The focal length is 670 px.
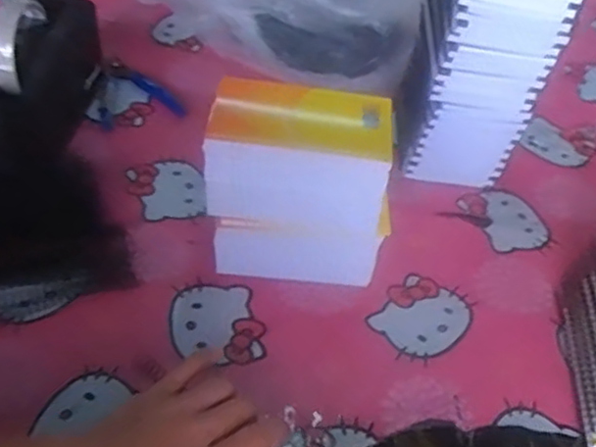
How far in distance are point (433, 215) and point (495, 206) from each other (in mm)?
70

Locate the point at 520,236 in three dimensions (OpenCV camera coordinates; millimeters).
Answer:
(208, 15, 644)

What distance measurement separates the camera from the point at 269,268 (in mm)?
550

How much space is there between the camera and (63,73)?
64.6cm

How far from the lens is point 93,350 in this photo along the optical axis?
0.490 m

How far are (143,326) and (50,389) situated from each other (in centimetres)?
8.4

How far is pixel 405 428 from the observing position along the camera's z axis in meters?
0.486

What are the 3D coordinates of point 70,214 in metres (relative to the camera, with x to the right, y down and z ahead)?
(-0.197, -0.007, 0.564)

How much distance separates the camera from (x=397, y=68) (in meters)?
0.743

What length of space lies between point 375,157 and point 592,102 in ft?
1.499

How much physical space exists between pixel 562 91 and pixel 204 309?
52.3 cm

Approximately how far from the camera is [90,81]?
2.264ft

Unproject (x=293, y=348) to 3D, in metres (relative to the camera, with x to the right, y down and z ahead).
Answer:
(-0.005, 0.101, 0.524)

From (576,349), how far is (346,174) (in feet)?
0.782

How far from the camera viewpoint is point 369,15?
705mm

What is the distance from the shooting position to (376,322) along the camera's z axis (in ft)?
1.808

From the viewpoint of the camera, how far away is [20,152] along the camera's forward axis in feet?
1.900
